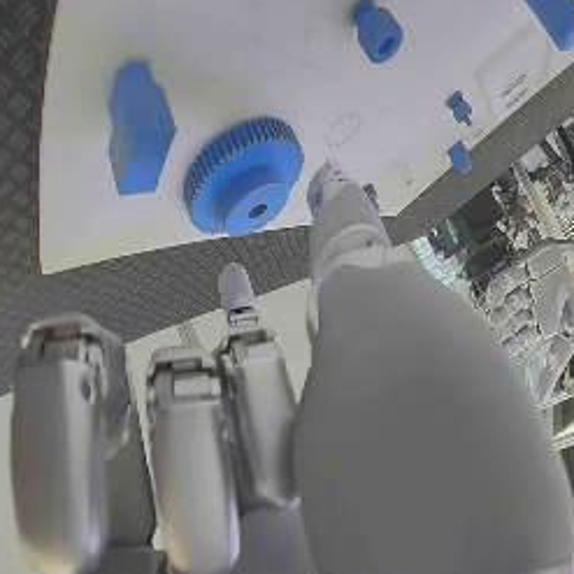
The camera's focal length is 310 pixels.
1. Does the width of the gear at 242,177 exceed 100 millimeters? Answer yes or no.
No.
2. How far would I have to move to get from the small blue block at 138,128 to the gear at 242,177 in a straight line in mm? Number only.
64
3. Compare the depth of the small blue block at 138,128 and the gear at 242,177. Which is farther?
gear
